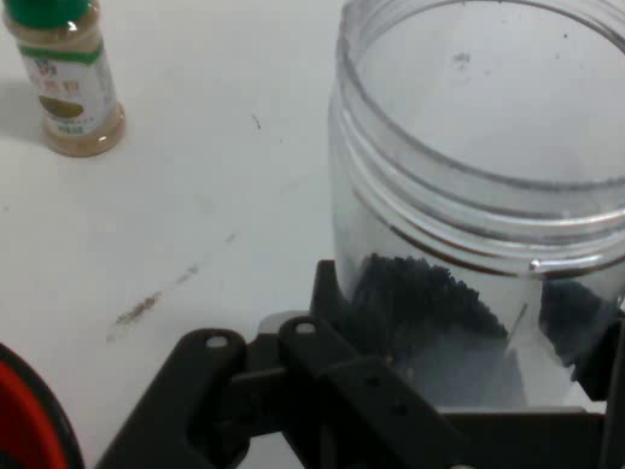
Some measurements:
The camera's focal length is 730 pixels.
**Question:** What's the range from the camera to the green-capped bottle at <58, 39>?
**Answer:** 29.7 cm.

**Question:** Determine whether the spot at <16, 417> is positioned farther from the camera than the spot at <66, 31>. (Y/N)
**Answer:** N.

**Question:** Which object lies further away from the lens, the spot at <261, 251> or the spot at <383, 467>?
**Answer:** The spot at <261, 251>.

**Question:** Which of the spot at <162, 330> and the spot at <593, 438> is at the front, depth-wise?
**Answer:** The spot at <593, 438>.

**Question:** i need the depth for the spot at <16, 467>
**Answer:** 24.9 cm.

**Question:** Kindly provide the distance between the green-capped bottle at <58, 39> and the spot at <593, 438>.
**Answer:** 25.9 cm.

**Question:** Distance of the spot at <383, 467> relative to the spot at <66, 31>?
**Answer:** 24.9 cm.

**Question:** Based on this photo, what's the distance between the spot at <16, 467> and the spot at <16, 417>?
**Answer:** 2.8 cm.

